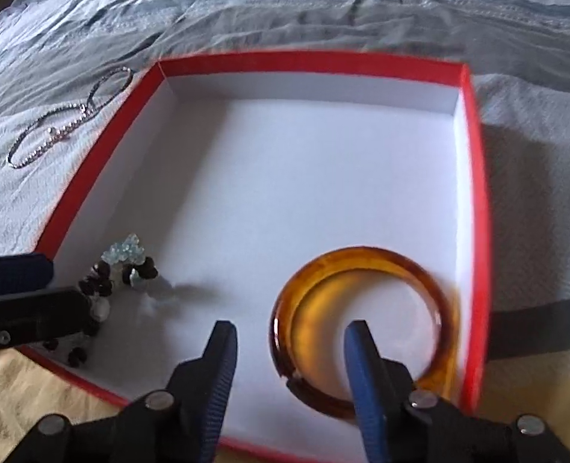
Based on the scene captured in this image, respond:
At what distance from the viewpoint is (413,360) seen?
0.461 ft

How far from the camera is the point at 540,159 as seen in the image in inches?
7.30

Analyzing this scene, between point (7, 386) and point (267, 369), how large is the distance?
155mm

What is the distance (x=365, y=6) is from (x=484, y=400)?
376 mm

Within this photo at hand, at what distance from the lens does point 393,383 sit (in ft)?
0.272

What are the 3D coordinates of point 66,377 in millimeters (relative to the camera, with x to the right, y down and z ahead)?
(-91, 60, 126)

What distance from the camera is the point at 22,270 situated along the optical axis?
14.2 centimetres

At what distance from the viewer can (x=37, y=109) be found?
1.035 feet

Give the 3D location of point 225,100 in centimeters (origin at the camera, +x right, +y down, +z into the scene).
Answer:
(-4.2, -9.2, 24.8)

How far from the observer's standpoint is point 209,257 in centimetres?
18.4

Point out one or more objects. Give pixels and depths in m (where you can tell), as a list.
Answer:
- bangle (363, 316)
- box (474, 214): 0.141 m

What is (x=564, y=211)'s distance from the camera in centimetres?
16.2

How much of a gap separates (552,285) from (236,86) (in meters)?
0.224

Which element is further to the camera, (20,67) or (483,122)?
(20,67)

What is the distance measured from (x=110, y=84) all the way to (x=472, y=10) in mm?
394

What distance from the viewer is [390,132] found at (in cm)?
21.0

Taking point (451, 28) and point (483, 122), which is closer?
point (483, 122)

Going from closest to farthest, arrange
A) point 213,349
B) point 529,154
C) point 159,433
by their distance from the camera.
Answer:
point 159,433, point 213,349, point 529,154
